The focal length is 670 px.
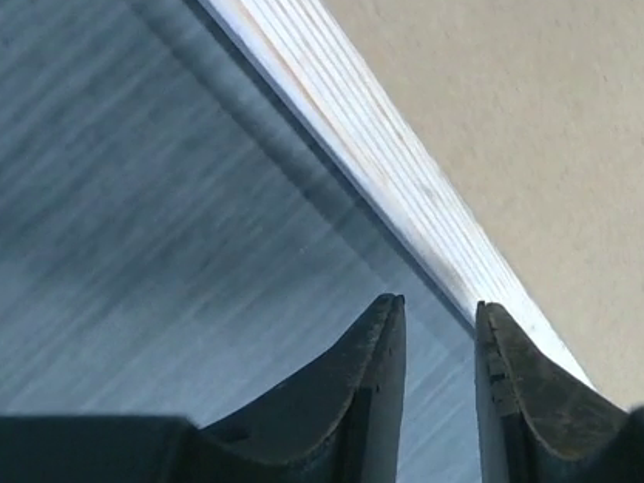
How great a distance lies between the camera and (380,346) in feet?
0.357

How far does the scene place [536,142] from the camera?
0.156 meters

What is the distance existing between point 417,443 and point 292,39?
5.07 inches

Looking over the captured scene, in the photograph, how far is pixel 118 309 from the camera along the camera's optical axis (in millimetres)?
148

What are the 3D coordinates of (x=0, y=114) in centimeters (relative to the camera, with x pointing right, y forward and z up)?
(-5.3, 12.4, 2.2)

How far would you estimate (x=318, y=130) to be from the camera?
0.129m

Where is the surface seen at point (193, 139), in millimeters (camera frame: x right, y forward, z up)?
(-24, 137, 20)

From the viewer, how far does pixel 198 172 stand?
140mm

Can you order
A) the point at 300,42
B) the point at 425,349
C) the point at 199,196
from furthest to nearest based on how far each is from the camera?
1. the point at 425,349
2. the point at 199,196
3. the point at 300,42

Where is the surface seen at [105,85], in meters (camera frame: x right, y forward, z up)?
(-0.038, 0.127, 0.028)

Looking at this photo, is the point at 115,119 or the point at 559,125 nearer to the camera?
the point at 115,119

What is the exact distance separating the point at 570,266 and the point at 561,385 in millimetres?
99

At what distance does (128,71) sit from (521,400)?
3.55 inches

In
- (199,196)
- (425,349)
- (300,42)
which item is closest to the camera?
(300,42)

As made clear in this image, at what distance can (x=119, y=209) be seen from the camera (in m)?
0.138

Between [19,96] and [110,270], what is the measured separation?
1.47 inches

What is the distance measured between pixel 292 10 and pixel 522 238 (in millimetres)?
84

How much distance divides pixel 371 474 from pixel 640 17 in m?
0.130

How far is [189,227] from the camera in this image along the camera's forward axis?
145 millimetres

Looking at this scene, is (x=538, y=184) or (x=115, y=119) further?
(x=538, y=184)

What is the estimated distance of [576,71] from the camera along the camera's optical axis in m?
0.151

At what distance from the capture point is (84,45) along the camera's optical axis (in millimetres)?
123

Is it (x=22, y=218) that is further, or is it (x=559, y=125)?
(x=559, y=125)
